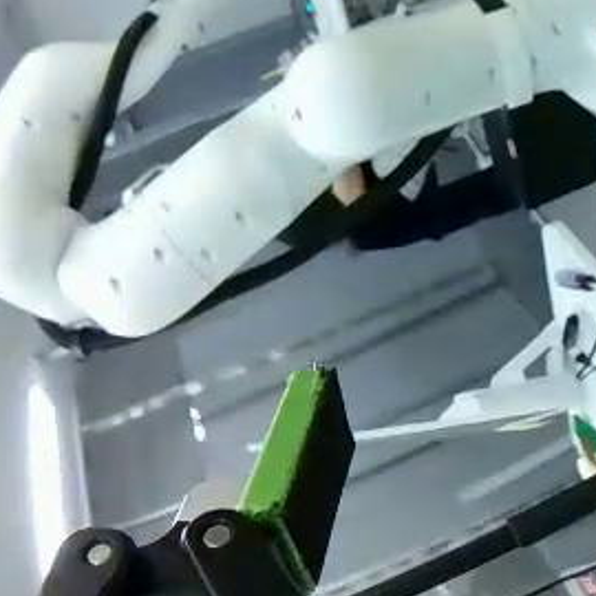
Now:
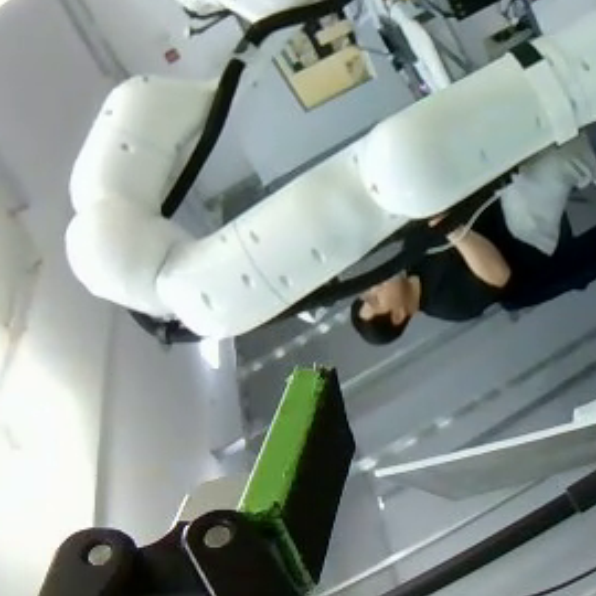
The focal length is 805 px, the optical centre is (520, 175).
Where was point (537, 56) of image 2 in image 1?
[500, 3]
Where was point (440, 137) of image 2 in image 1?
[382, 76]
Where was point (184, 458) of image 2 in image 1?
[7, 360]
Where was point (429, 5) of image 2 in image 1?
out of view
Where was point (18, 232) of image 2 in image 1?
out of view
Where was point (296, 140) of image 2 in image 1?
hidden
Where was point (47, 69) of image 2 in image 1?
out of view
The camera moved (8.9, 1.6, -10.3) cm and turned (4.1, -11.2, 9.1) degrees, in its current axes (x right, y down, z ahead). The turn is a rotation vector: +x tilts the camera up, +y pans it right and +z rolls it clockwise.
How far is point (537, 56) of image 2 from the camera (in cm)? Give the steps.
Same point in image 1: (500, 3)
Lens distortion: small
Corrected for the turn = (500, 3) rotated by (-4.1, 11.2, -9.1) degrees = (635, 54)
Shift in x = 635 - 537 = 98 px
Pixels from centre = 635 - 520 = 115 px
Depth = (focal length × move right - pixels from centre × move ahead) / shift = (805 × 8.9 - 115 × (-10.3)) / 98 = (7164.5 - (-1184.5)) / 98 = 8349 / 98 = 85.2 cm
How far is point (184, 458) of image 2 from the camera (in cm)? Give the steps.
Same point in image 1: (7, 360)
Lens distortion: too large to triangulate
Depth ≈ 324.5 cm
